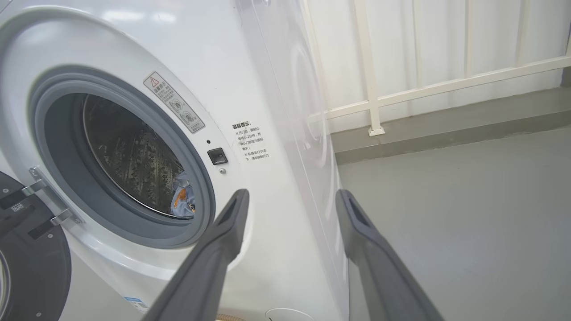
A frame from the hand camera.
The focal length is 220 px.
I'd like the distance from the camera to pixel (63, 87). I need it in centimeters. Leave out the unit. 27.9
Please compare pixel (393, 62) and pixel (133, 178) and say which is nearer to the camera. pixel (133, 178)
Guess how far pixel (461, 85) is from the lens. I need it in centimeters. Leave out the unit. 82.4
